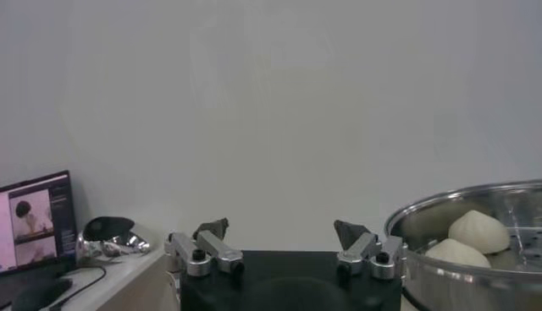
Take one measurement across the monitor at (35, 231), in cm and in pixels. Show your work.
Real size ≈ 23.6 cm
Endpoints: (29, 180), (40, 266)
Size in pixels = √((40 − 29)² + (266 − 180)²) = 87 px
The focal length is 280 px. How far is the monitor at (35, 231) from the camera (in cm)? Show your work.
Depth = focal length × real size ÷ size in pixels = 280 × 23.6 ÷ 87 = 76.0 cm
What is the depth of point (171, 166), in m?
0.746
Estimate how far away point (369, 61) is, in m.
0.666
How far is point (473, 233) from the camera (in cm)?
41.5
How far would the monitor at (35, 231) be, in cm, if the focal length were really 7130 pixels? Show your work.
Depth = focal length × real size ÷ size in pixels = 7130 × 23.6 ÷ 87 = 1934.1 cm
